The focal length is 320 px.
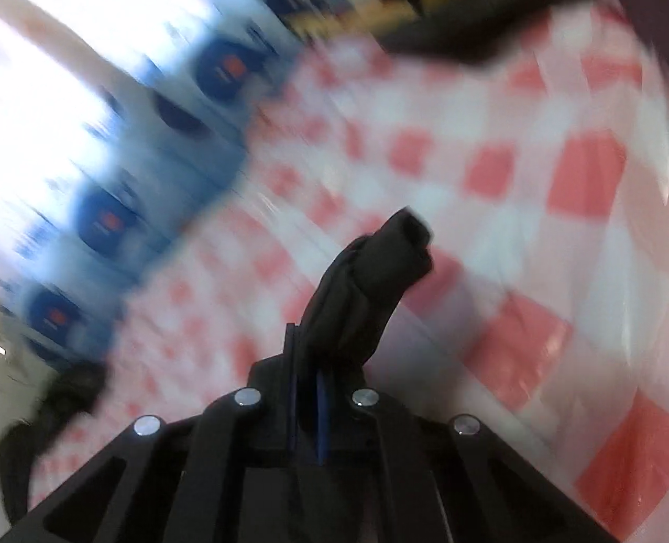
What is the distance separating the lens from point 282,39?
0.764 m

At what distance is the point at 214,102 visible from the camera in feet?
2.529

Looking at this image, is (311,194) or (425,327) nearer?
(425,327)

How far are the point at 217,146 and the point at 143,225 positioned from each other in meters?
0.323

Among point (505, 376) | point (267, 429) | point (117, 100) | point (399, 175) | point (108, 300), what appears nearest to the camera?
point (267, 429)

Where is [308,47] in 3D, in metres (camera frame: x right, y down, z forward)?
(-0.066, -0.671, 0.796)

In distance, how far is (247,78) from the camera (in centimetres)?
78.1

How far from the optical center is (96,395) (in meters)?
0.740

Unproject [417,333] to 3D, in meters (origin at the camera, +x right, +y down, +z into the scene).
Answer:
(0.057, 0.043, 0.215)

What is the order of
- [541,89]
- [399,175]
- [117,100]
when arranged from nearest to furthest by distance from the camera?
[541,89] < [399,175] < [117,100]

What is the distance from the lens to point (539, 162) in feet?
0.594

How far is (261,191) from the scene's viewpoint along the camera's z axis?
1.727 ft

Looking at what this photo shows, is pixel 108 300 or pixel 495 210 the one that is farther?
pixel 108 300

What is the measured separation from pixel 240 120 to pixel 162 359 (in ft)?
2.235

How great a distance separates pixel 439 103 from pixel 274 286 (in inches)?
11.34

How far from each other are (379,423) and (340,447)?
11 millimetres

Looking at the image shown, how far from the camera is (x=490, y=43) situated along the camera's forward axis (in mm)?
278

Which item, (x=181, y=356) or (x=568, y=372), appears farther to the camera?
(x=181, y=356)

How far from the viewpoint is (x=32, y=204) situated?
0.624m

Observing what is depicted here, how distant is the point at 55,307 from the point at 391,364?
1.098 m

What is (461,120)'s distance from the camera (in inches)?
10.73

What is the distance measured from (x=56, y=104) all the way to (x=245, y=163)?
62.5 cm

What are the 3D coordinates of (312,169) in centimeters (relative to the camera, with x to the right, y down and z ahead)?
(-3.1, -14.9, 45.2)
